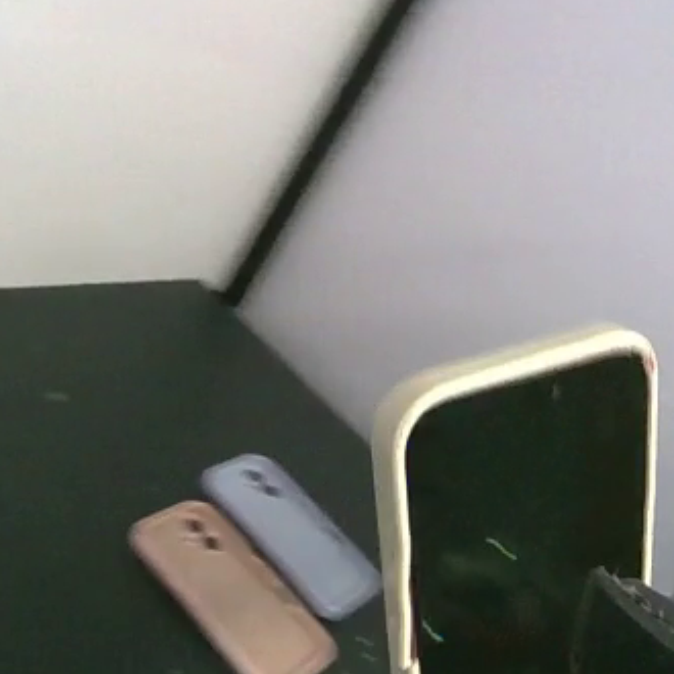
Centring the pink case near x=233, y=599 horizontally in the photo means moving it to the right.
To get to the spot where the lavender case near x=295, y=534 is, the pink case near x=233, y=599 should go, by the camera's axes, 1.9 inches right, 1.0 inches up and 3.4 inches forward.
